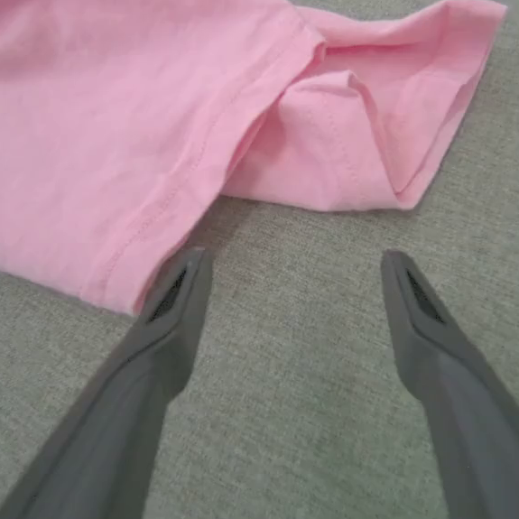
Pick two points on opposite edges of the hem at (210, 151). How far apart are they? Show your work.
Actual span ~ 11.9 cm
Edge pixels: (103, 306), (303, 19)
Span in pixels = sqrt((303 - 103)**2 + (306 - 19)**2) = 350 px
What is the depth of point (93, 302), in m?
0.140
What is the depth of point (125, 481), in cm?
6.3
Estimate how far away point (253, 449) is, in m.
0.128
